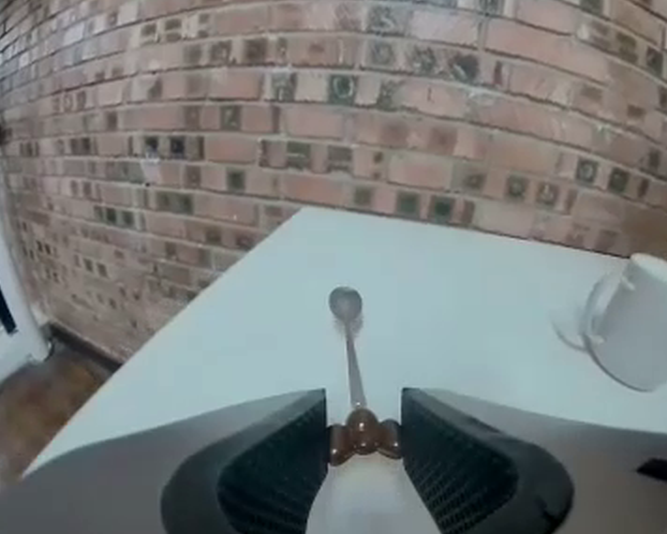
> depth of the surface at (613, 231)
Close to 400 millimetres.
> Verify: the spoon at pixel (349, 321) has smaller depth from the camera than the surface at (607, 152).
yes
> When you look at this picture and think about how far things are from the camera, which would you say is nearer, the surface at (488, 27) or the surface at (162, 14)?
The closer one is the surface at (488, 27).
> Does the surface at (328, 328) or the surface at (120, 238) sit farther from the camera?
Looks like the surface at (120, 238).
> Tell me how far into the scene the surface at (280, 250) sits, measured from the camera.
The depth is 351 millimetres.
